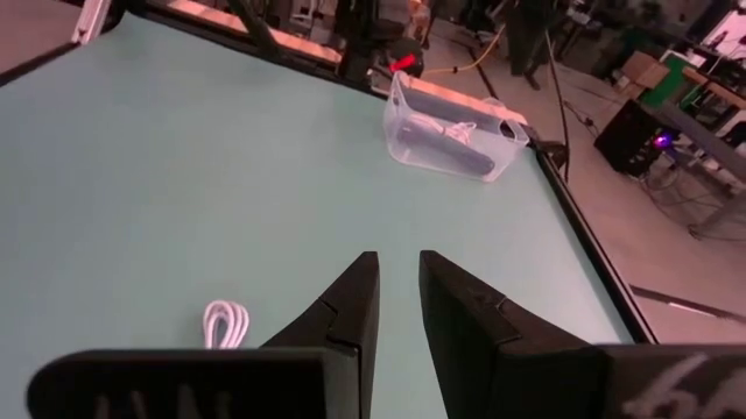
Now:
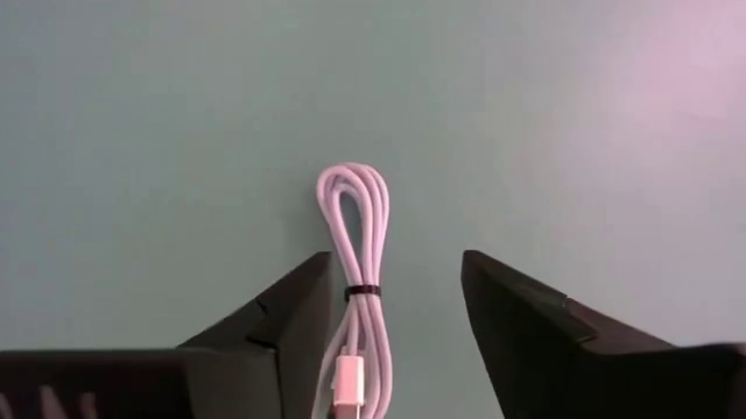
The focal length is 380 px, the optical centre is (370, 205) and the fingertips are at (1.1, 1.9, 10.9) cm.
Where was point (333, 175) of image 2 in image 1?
[215, 305]
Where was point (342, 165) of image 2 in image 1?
[222, 301]
